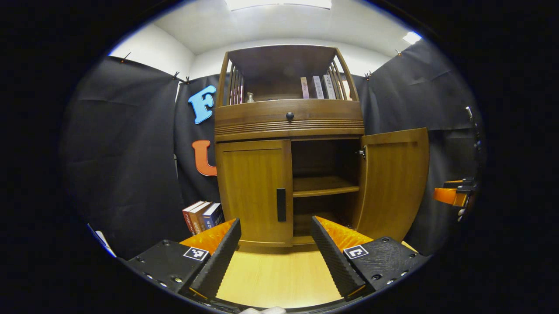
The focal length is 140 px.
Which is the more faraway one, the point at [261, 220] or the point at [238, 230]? The point at [261, 220].
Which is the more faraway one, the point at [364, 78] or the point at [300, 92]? The point at [364, 78].
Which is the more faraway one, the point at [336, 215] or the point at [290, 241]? The point at [336, 215].
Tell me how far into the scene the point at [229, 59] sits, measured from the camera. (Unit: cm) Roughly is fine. 50 cm.
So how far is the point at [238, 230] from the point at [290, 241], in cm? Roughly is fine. 45 cm.
